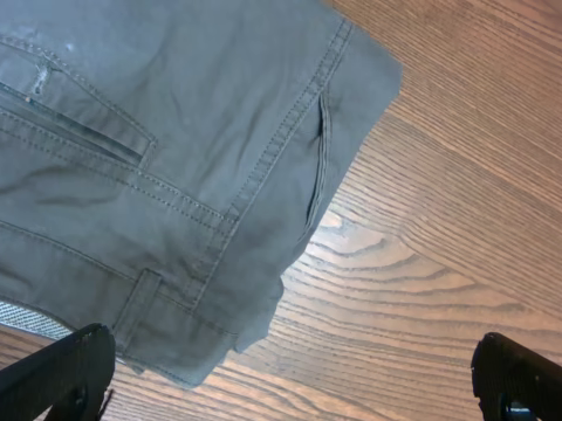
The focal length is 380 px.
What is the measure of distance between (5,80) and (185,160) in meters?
0.095

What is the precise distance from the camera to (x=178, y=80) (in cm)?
21.7

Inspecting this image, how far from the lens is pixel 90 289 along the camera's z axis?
21.0 cm

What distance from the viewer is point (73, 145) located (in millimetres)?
210

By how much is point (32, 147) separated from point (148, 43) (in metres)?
0.083

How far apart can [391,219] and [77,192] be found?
0.211 metres

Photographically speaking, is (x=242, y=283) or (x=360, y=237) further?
(x=360, y=237)

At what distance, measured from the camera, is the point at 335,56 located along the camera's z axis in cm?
23.7

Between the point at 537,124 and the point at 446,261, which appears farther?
the point at 537,124

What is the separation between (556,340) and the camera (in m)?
0.328

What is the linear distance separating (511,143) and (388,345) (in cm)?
20.1

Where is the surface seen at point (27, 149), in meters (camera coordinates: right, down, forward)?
(-0.133, -0.032, 0.204)

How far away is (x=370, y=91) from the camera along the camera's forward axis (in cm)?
24.5

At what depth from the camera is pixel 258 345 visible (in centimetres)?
26.3

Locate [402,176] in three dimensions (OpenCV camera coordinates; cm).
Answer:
(9.4, -2.7, 29.1)

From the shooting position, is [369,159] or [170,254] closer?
[170,254]

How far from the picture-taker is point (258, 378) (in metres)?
0.263
